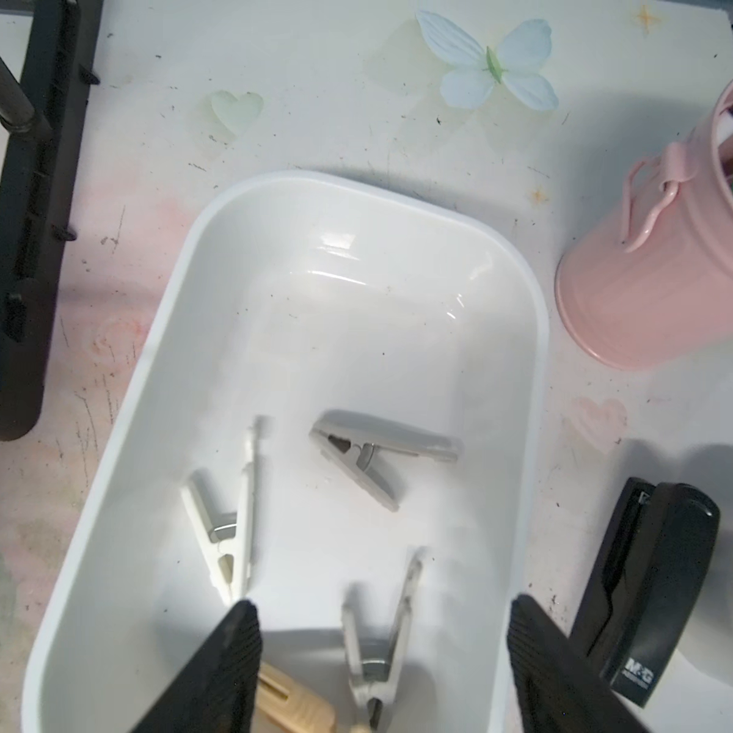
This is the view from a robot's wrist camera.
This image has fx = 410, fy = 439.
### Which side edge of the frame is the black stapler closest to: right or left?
right

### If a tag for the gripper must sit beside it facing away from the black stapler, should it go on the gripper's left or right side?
left

